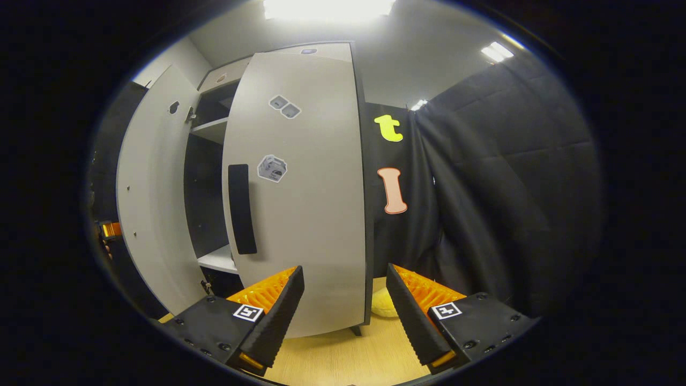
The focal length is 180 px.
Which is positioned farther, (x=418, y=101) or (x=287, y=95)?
(x=418, y=101)

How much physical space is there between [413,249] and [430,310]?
113.1cm

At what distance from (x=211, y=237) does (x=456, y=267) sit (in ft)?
4.04

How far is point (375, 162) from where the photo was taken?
106.1 cm

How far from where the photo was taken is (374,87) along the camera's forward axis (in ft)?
3.81

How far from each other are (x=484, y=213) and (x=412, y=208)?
0.50 m

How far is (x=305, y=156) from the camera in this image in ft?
1.03

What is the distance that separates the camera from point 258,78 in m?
0.29

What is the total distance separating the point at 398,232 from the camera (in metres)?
1.07

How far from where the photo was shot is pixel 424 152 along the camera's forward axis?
3.552 ft

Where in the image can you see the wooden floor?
[343, 354]

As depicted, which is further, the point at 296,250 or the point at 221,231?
the point at 221,231

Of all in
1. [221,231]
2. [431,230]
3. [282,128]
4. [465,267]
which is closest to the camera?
[282,128]

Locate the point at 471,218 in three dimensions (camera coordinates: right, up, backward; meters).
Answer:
(0.682, -0.129, -0.725)

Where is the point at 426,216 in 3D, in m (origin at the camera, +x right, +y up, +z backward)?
(0.548, -0.148, -1.038)

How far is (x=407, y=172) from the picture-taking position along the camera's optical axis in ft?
3.58

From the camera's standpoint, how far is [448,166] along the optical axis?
89.4 cm

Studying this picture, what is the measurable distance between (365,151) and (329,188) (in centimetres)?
11.1
